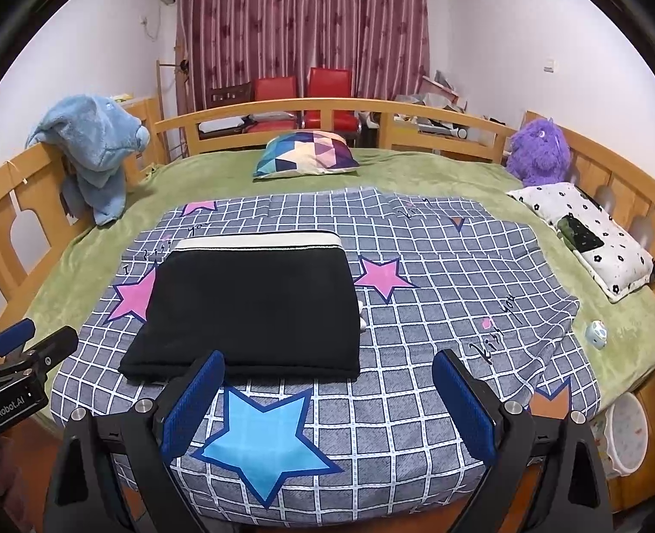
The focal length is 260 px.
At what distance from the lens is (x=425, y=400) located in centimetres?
28.5

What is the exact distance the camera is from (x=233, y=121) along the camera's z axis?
1.766 m

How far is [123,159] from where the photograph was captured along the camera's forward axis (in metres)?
0.646

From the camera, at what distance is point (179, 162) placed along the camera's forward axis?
106.7 centimetres

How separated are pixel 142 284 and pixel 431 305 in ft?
1.844

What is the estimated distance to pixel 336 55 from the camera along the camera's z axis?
5.965 feet

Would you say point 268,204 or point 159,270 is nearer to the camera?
point 159,270

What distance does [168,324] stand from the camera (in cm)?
32.7

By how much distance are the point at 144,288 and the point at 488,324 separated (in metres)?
0.647

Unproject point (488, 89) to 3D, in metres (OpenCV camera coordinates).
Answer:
(1.186, -1.327, 1.363)

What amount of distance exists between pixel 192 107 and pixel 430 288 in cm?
271.2

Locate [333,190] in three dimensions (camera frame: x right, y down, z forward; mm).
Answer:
(17, -218, 744)

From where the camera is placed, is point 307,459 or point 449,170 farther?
point 449,170

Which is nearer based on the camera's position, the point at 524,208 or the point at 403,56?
the point at 524,208

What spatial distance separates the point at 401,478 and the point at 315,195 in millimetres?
683

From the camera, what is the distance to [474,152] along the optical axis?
1158 millimetres

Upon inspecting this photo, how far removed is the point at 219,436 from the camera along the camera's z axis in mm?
244

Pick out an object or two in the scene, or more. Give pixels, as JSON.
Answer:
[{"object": "small toy", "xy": [596, 333]}]
